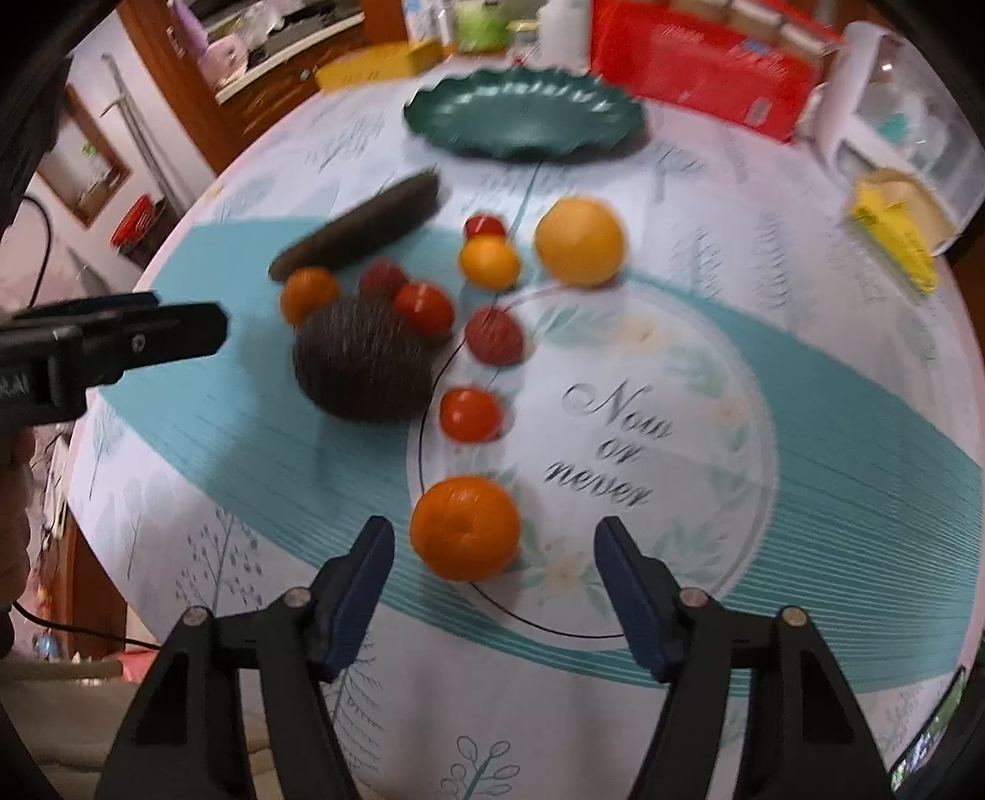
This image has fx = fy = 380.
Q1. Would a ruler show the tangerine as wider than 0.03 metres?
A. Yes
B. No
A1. A. Yes

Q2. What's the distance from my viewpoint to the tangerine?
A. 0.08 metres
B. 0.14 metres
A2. B. 0.14 metres

